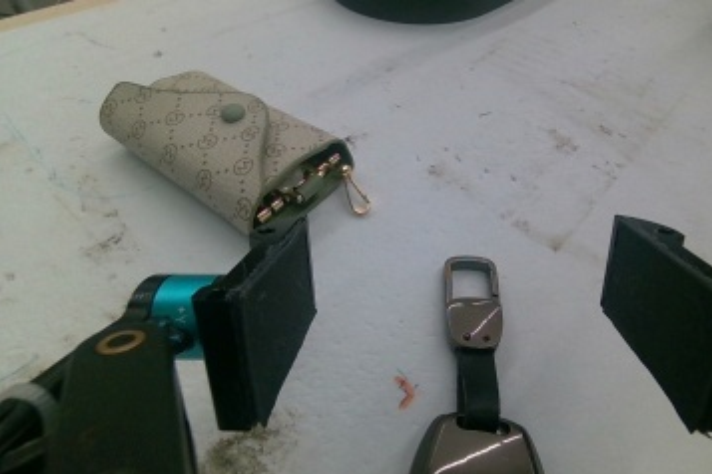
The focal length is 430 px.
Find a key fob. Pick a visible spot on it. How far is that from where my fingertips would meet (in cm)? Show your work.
Where the fingertips would meet: at (457, 267), depth ≈ 11.4 cm
Key fob: at (459, 453), depth ≈ 12.3 cm
Ahead = object depth − fingertip depth = 12.3 − 11.4 = 0.9 cm
Right of the fingertips ≈ 0.1 cm
Down from the fingertips ≈ 5.4 cm
Distance = √(ahead² + right² + down²) = √(0.9² + 0.1² + 5.4²) = 5.5 cm
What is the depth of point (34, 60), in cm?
26.5
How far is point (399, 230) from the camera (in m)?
0.193
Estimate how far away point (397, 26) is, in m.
0.318
